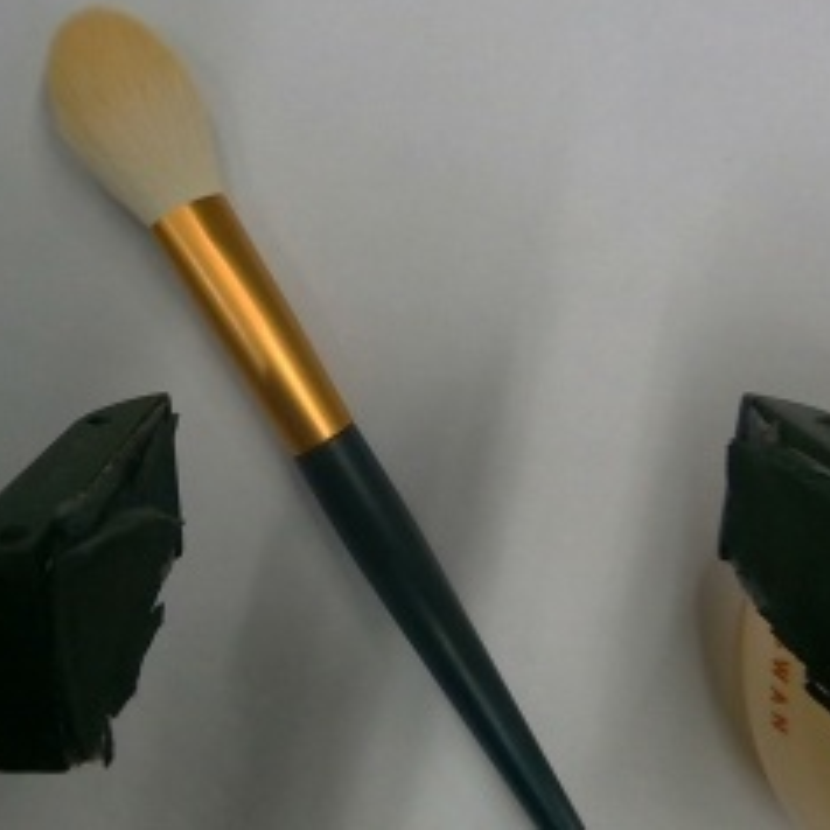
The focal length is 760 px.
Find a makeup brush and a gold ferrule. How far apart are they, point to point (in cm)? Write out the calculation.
Makeup brush: pixel (127, 103), depth ~ 12.3 cm
Gold ferrule: pixel (204, 239), depth ~ 12.7 cm
Difference across the image ~ 2.4 cm
Depth difference = 12.7 - 12.3 = 0.4 cm
Total distance = sqrt(difference across the image**2 + depth difference**2) = sqrt(2.4**2 + 0.4**2) = 2.4 cm
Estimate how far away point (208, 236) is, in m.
0.13
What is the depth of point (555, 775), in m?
0.14
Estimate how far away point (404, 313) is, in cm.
14.5
